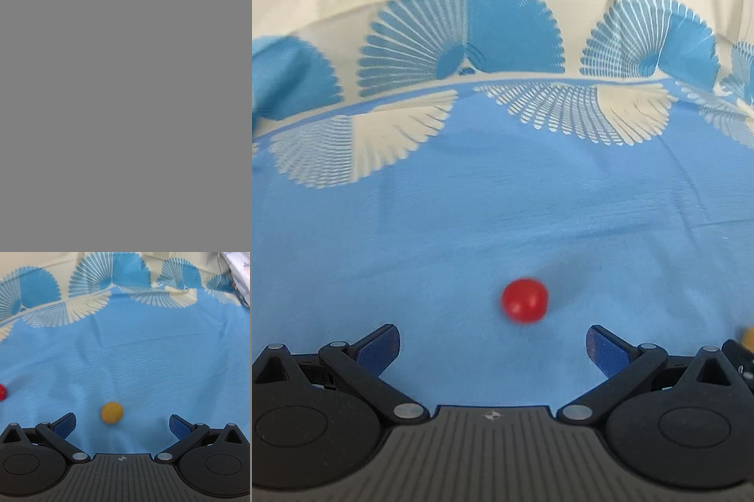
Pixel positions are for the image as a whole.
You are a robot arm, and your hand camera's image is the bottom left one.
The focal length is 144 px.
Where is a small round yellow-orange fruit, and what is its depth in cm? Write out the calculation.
Location: (112, 412)
Edges: (100, 413), (123, 413)
Size in pixels = 123 - 100 = 23 px
Actual size ≈ 2.7 cm
Depth = focal length * actual size / size in pixels = 144 * 2.7 / 23 = 16.9 cm
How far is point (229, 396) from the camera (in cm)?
17.5
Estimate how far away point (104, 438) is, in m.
0.151
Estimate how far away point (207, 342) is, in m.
0.249
